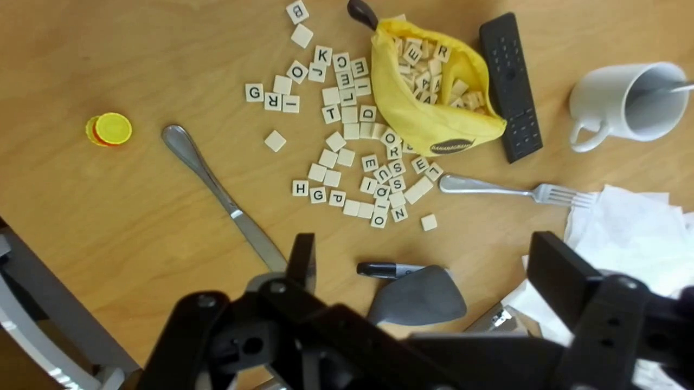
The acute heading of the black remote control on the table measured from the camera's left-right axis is 68°.
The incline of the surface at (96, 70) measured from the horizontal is 0°.
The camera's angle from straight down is 19°.
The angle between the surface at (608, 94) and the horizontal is 80°.
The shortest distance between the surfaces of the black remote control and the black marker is 18cm.
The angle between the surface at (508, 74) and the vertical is 88°.
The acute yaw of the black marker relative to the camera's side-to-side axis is 8°.
